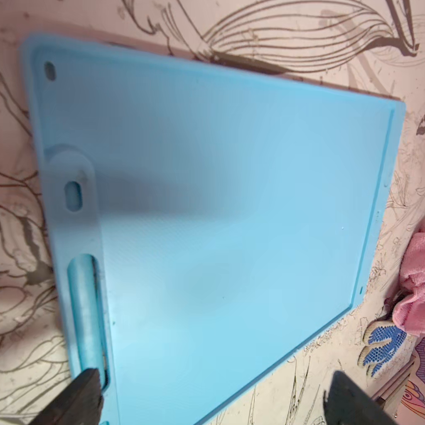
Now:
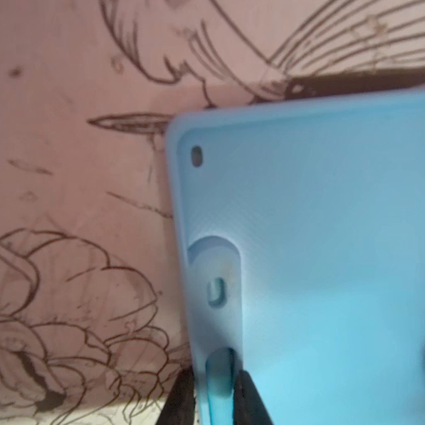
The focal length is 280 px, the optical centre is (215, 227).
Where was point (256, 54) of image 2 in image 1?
[196, 31]
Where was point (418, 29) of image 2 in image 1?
[272, 43]
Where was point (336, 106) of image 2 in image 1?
[236, 73]
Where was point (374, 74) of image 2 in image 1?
[253, 61]
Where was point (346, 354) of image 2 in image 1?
[249, 255]
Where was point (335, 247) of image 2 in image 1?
[239, 168]
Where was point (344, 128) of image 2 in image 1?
[240, 89]
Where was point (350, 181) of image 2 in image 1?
[245, 123]
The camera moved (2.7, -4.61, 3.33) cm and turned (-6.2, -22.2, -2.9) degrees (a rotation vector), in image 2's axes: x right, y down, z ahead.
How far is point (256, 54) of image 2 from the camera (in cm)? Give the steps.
Match in image 1: (196, 31)
Lens distortion: small, but non-square pixels can throw off triangulation
Estimated depth: about 6.1 cm
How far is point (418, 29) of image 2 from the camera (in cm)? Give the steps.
Match in image 1: (272, 43)
Lens distortion: small, but non-square pixels can throw off triangulation
Estimated depth: about 6.9 cm
